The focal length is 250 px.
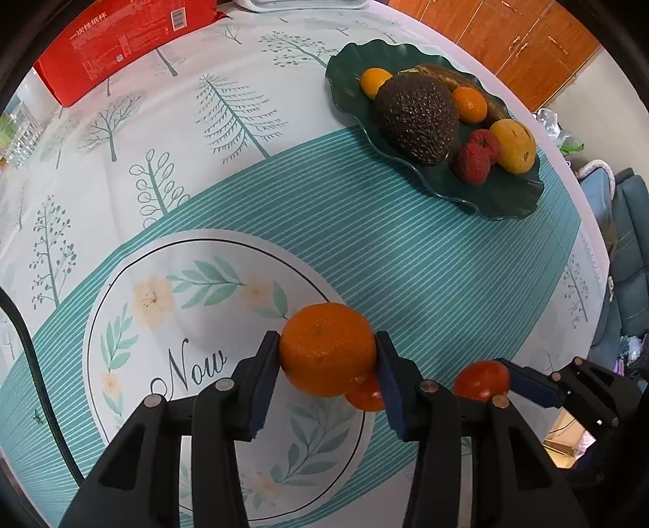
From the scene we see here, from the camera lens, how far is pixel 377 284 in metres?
0.148

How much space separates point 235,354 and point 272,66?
263 millimetres

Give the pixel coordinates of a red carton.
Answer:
[121, 41]

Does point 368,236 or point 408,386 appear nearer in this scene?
point 408,386

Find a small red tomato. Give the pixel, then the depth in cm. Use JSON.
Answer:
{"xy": [365, 396], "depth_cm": 11.3}

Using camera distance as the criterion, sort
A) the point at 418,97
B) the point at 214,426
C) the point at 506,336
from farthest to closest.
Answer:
the point at 506,336 > the point at 418,97 > the point at 214,426

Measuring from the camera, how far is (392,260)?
15.3 cm

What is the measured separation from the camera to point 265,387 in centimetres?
8.7

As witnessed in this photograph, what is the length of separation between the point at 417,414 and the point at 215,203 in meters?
0.156

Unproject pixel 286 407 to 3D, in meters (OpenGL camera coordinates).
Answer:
(-0.021, -0.074, -0.126)

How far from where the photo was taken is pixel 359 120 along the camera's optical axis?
0.141 metres

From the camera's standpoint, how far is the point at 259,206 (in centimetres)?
14.9

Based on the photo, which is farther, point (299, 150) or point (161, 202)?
point (299, 150)

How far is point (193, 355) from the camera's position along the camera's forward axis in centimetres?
12.4

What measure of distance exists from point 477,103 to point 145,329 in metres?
0.325

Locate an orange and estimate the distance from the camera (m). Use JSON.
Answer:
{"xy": [327, 355], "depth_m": 0.098}

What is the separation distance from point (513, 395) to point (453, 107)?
230 millimetres

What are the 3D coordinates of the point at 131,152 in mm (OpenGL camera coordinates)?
(-161, 104, -145)

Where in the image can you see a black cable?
(36,371)

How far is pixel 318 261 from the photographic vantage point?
0.481 feet

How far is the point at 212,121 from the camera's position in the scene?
160 mm
